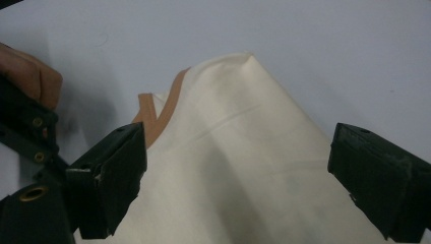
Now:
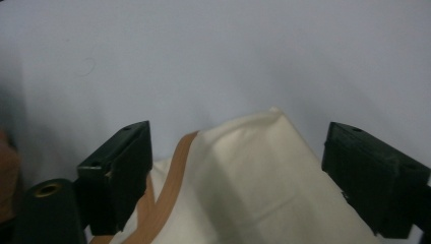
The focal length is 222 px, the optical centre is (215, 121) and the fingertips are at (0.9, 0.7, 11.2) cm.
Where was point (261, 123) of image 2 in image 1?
[236, 61]
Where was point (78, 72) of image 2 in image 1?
[95, 44]
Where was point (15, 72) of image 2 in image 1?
[43, 46]
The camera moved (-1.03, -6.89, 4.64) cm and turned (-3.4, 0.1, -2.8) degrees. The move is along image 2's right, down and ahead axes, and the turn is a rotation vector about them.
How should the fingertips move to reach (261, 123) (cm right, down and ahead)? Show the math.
Match in image 1: (236, 61)
Lens distortion: small
Without the rotation = (236, 61) rotated by (3.4, -0.1, 2.8) degrees = (239, 48)
Disparity in y = 48 - 123 = -75 px
Pixels from centre = 48 - 121 = -73 px
Depth = (focal length × move down - pixels from centre × move ahead) / disparity = (222 × (-6.89) - (-73) × 4.64) / (-75) = (-1529.58 - (-338.72)) / (-75) = -1190.86 / (-75) = 15.9 cm
Right of the camera = (x - centre x) × depth / focal length = (261 - 215) × 15.9 / 222 = 3.3 cm
Down from the camera = (y - centre y) × depth / focal length = (123 - 121) × 15.9 / 222 = 0.1 cm
From the fingertips = (right, down, depth) - fingertips = (3.3, 0.1, 15.9) - (0.9, 0.7, 11.2) = (2.4, -0.6, 4.7) cm
Would closing now pinch that exact spot? no
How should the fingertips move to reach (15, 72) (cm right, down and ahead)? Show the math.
Match in image 1: (43, 46)
Lens distortion: small
Without the rotation = (43, 46) rotated by (3.4, -0.1, 2.8) degrees = (43, 22)
Disparity in y = 22 - 72 = -50 px
Pixels from centre = 22 - 121 = -99 px
Depth = (focal length × move down - pixels from centre × move ahead) / disparity = (222 × (-6.89) - (-99) × 4.64) / (-50) = (-1529.58 - (-459.36)) / (-50) = -1070.22 / (-50) = 21.4 cm
Right of the camera = (x - centre x) × depth / focal length = (15 - 215) × 21.4 / 222 = -19.3 cm
Down from the camera = (y - centre y) × depth / focal length = (72 - 121) × 21.4 / 222 = -4.7 cm
From the fingertips = (right, down, depth) - fingertips = (-19.3, -4.7, 21.4) - (0.9, 0.7, 11.2) = (-20.2, -5.4, 10.2) cm
Would closing now pinch that exact spot? no
